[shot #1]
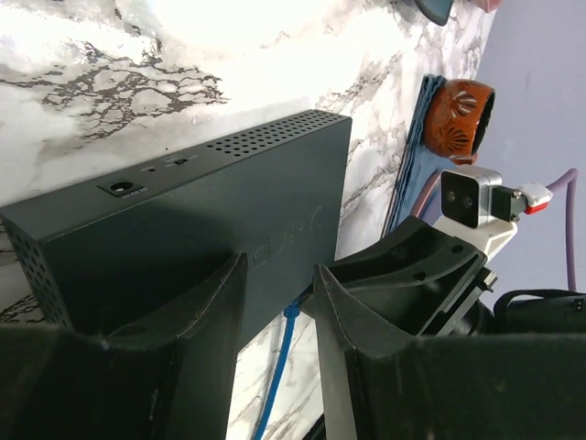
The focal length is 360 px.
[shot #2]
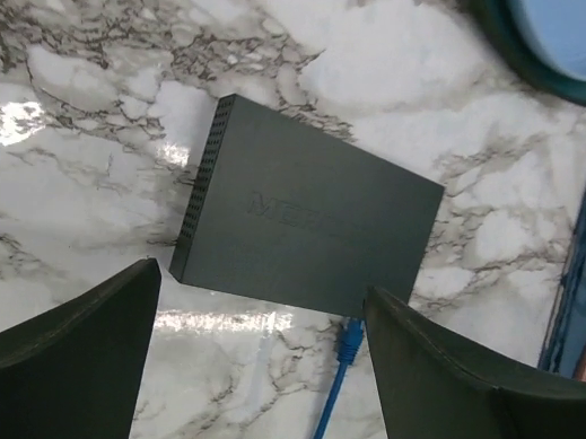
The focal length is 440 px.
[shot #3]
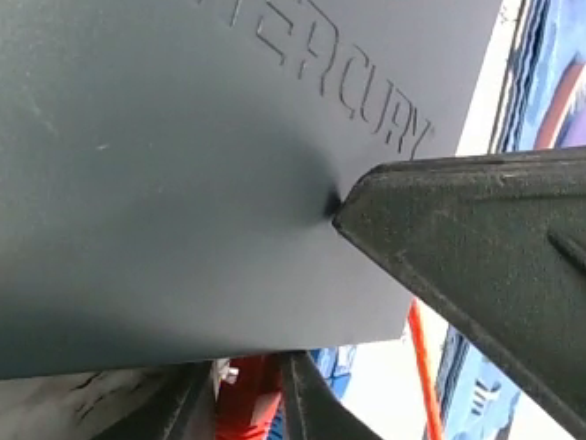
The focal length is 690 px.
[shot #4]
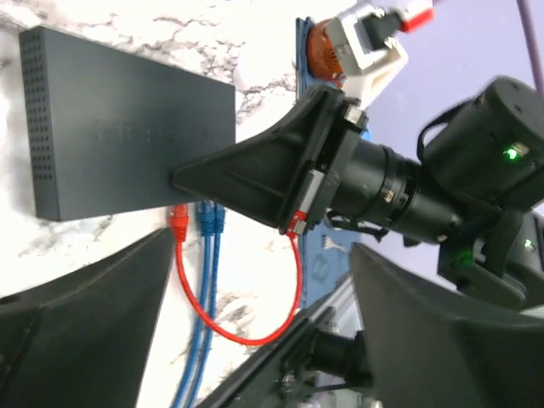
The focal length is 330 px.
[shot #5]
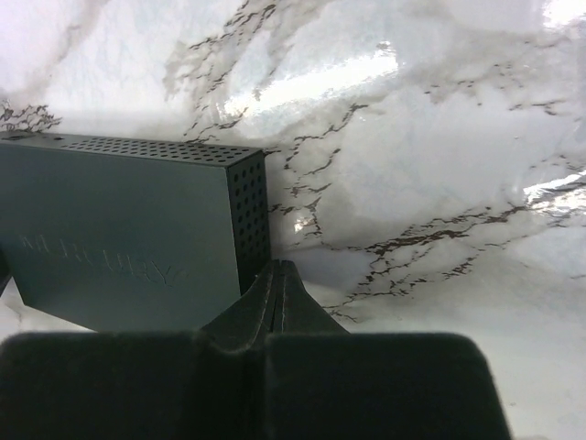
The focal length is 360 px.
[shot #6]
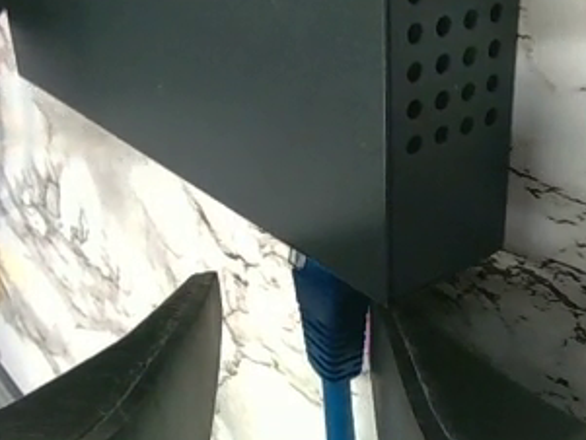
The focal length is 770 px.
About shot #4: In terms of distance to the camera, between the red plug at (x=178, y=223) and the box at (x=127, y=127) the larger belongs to the red plug.
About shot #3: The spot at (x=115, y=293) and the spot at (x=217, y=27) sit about 1.4 in from each other.
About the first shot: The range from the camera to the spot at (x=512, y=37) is 22.1 in.
